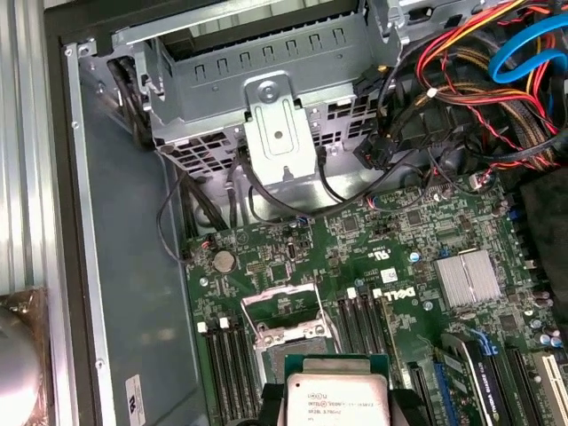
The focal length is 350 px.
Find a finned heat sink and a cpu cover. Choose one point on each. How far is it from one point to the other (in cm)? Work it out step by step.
Finned heat sink: at (468, 278), depth ≈ 29.9 cm
Cpu cover: at (281, 310), depth ≈ 32.1 cm
Difference across the image ≈ 16.3 cm
Depth difference = 32.1 - 29.9 = 2.2 cm
Total distance = sqrt(difference across the image^2 + depth difference^2) = sqrt(16.3^2 + 2.2^2) = 16.4 cm
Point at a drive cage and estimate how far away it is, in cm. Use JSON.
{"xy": [276, 125], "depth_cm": 26.4}
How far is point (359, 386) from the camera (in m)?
0.122
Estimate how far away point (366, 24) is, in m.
0.262
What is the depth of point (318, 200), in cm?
34.7
